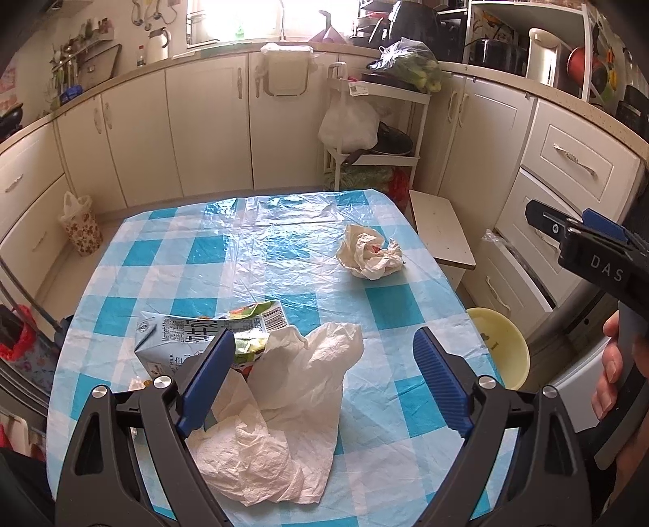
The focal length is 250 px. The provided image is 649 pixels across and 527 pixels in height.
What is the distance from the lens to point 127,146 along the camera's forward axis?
2.670ft

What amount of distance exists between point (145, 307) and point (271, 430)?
20.1 cm

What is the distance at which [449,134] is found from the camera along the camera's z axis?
0.769m

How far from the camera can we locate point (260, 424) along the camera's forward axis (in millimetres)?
153

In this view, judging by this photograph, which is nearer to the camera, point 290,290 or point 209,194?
point 290,290

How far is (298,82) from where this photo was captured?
74.7 centimetres

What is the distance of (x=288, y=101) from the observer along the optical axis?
0.872 meters

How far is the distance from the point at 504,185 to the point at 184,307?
81.8 centimetres

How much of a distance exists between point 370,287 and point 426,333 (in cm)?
17.9

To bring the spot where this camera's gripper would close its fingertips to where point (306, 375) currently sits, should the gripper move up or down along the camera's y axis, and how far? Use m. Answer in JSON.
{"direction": "down", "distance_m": 0.049}

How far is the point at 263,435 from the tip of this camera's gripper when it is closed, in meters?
0.100

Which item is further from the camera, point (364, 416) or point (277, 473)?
point (364, 416)

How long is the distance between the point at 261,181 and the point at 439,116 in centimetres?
85.1

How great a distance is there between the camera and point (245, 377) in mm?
174

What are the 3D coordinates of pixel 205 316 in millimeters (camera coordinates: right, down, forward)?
(-123, 56, 238)

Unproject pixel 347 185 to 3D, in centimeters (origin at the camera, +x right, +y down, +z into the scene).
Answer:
(9.8, -31.1, 95.9)

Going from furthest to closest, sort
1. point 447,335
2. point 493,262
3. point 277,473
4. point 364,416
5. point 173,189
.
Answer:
point 173,189 > point 493,262 > point 447,335 > point 364,416 > point 277,473

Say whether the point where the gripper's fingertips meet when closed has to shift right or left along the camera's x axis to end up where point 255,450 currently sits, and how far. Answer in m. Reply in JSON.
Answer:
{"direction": "left", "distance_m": 0.047}

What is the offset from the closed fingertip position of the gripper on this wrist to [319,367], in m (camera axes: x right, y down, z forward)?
(-0.003, 0.041, 0.041)

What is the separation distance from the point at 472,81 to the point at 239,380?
989 millimetres

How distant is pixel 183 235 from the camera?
330 mm

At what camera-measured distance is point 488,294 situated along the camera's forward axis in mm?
653

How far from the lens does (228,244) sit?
322 millimetres

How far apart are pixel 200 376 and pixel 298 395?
0.387 feet

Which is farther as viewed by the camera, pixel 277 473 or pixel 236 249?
pixel 236 249

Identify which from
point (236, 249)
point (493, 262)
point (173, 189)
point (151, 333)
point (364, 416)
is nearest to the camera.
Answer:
point (151, 333)

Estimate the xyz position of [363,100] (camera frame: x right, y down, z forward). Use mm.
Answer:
(144, -578, 742)
